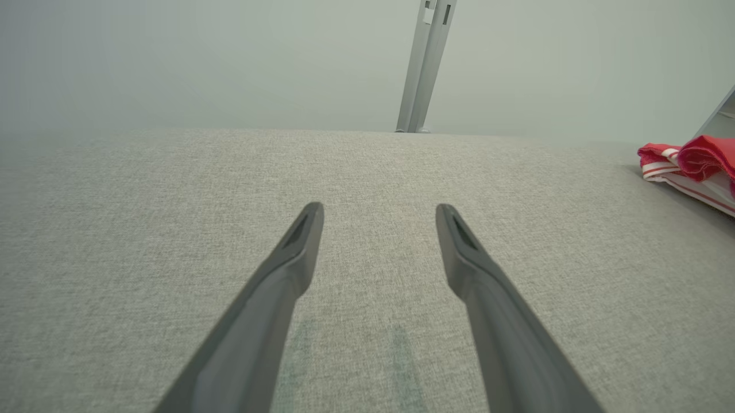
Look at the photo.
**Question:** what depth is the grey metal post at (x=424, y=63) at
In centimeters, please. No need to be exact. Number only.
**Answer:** 60

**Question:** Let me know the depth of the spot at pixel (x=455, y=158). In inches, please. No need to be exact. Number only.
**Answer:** 12

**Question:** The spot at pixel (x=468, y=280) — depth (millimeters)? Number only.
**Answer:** 76

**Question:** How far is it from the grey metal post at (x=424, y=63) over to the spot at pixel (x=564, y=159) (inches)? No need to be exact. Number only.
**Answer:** 15

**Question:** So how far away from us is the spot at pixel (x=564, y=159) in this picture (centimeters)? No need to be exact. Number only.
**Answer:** 35

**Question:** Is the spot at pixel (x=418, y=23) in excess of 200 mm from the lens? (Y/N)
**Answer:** Y

